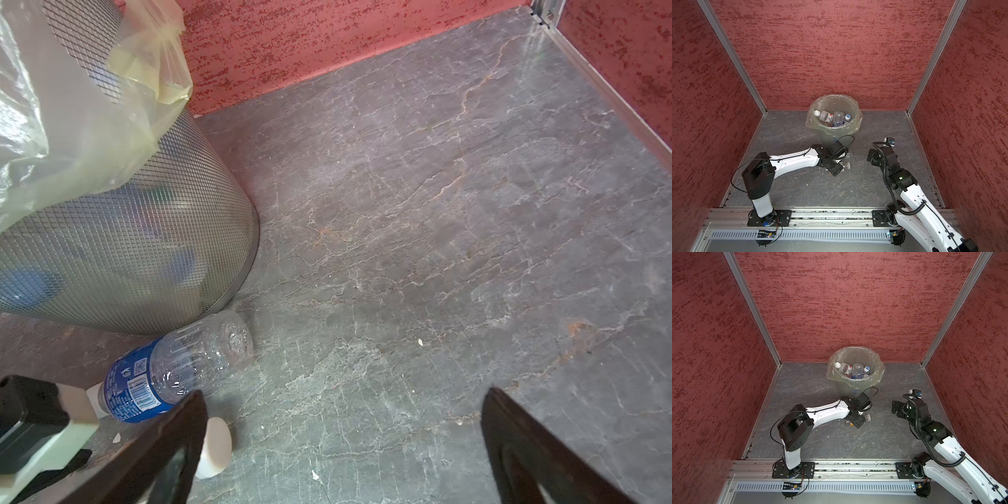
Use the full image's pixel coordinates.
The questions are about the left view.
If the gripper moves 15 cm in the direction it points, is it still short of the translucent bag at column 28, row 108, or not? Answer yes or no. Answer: no
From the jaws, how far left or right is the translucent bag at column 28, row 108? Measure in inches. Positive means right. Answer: -5.0
